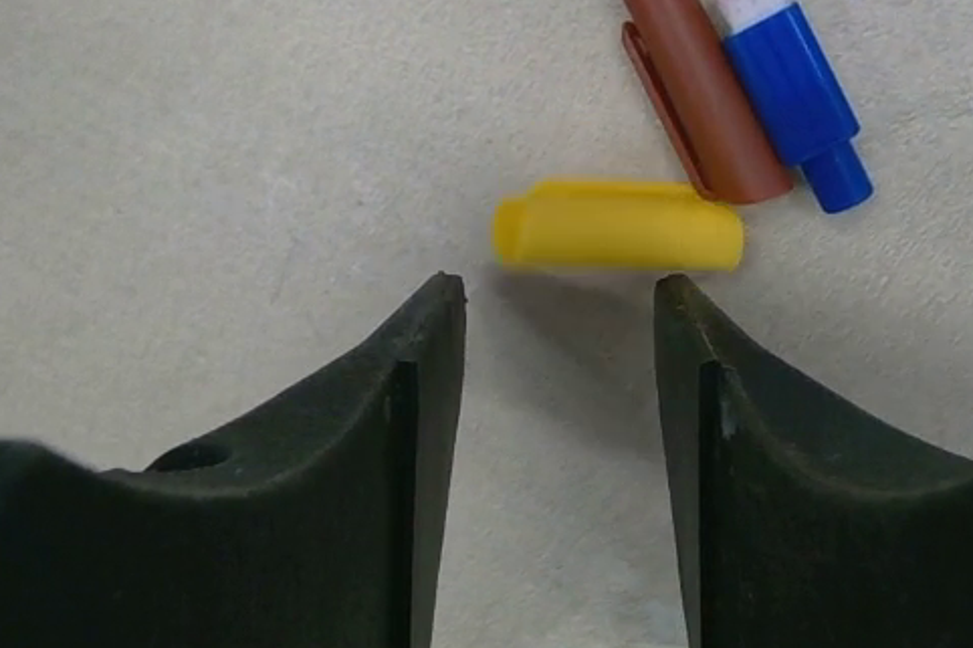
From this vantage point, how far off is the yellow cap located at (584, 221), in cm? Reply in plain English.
In this image, the depth of the yellow cap located at (584, 221) is roughly 14.6 centimeters.

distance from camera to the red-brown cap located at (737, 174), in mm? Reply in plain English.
The red-brown cap located at (737, 174) appears at a camera distance of 142 millimeters.

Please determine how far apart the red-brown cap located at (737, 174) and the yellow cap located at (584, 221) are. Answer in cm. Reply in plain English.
distance from the red-brown cap located at (737, 174) to the yellow cap located at (584, 221) is roughly 2.6 centimeters

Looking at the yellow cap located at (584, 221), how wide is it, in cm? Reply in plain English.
Edge to edge, the yellow cap located at (584, 221) spans 1.4 centimeters.

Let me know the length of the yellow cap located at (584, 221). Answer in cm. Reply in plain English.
Based on the photo, the length of the yellow cap located at (584, 221) is estimated at 4.3 centimeters.

